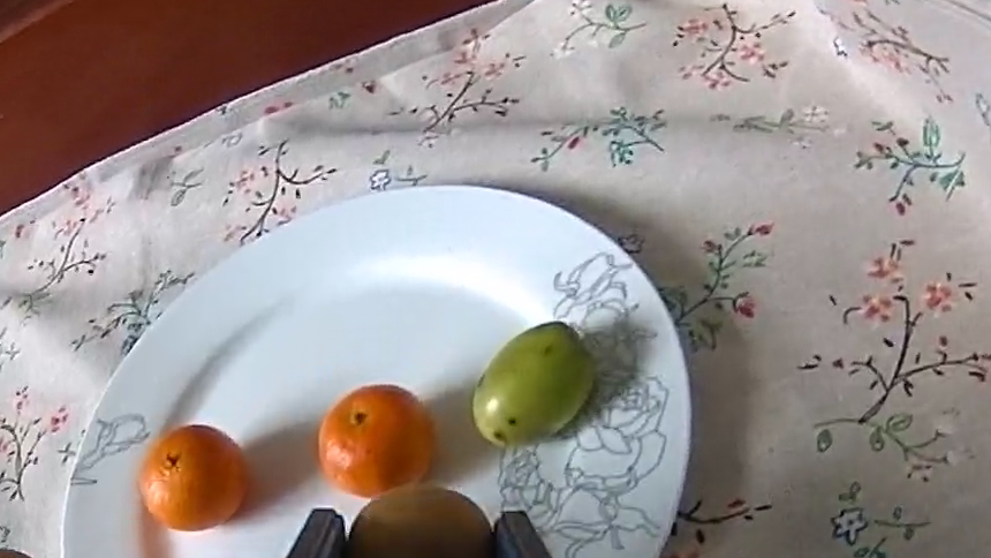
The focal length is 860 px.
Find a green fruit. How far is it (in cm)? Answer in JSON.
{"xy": [537, 383], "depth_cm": 22.2}
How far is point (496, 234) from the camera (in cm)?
28.3
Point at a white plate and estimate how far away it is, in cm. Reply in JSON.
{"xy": [409, 285], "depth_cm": 29.4}
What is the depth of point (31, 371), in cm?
35.2
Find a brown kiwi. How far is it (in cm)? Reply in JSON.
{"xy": [422, 544], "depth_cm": 13.2}
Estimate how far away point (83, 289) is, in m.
0.374
